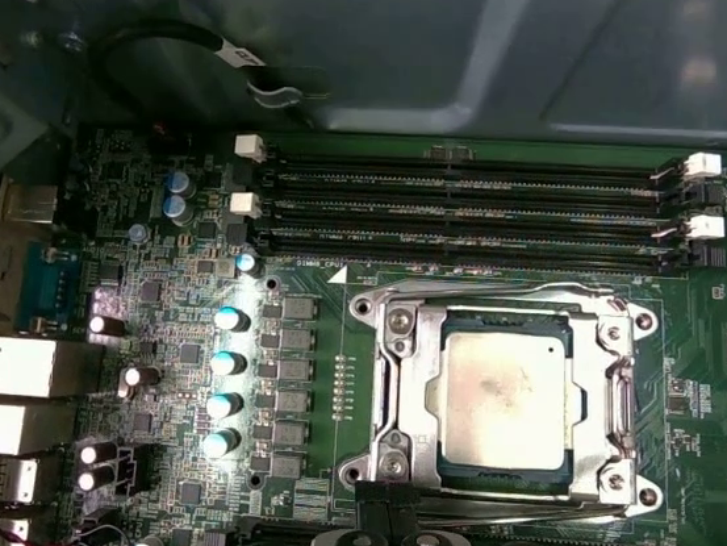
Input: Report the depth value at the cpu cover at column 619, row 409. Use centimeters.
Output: 16.6 cm.
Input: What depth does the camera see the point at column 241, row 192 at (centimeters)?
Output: 16.8 cm.
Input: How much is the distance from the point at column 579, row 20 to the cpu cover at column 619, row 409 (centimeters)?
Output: 11.5 cm.
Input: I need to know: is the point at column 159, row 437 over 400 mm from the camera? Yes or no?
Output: No.
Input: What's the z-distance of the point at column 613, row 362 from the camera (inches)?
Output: 6.6 in.
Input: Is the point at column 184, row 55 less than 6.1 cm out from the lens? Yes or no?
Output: No.
